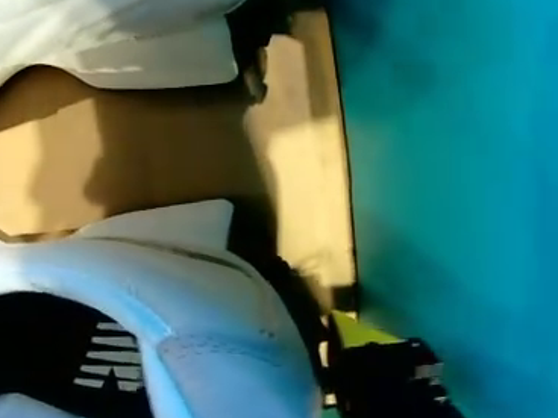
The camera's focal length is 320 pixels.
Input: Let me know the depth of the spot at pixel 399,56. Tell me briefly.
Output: The depth is 96 mm.
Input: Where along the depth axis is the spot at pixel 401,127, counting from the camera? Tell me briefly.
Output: I'd say 104 mm.
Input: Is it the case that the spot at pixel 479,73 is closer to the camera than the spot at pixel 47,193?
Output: Yes.
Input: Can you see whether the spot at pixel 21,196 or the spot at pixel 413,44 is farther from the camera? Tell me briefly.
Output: The spot at pixel 21,196, it's more distant.
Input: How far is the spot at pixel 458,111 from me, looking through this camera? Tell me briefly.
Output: Looks like 73 mm.
